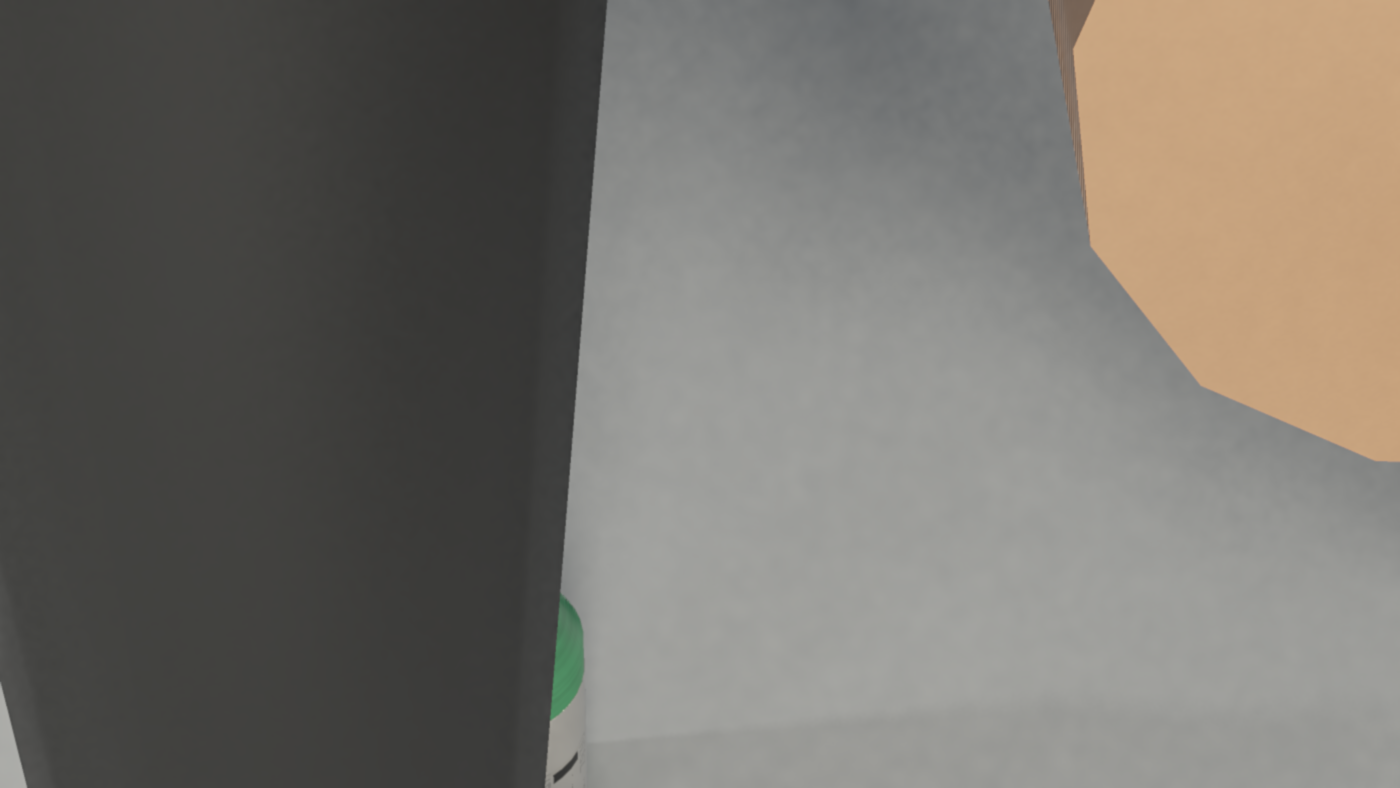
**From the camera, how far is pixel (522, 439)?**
22.7 centimetres.

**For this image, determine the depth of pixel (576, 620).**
55.0 centimetres.

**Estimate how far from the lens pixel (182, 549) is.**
21.3 centimetres.

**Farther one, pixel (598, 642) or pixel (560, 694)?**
Pixel (598, 642).

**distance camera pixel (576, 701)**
55.3 centimetres.

